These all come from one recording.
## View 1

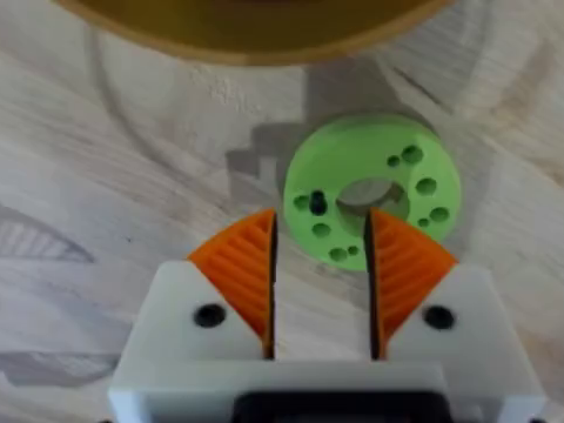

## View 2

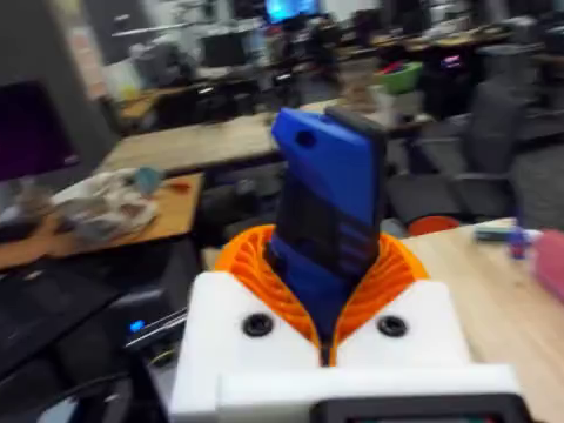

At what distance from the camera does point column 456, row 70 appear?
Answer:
390.0 centimeters
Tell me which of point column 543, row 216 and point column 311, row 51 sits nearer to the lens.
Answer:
Point column 543, row 216
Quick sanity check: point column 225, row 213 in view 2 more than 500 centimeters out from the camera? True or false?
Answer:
False
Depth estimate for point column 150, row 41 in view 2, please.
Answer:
447.2 centimeters
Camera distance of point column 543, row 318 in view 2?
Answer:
71.1 centimeters
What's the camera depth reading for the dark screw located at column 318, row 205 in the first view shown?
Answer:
21.1 centimeters
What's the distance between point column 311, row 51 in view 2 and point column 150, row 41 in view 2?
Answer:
175.4 centimeters
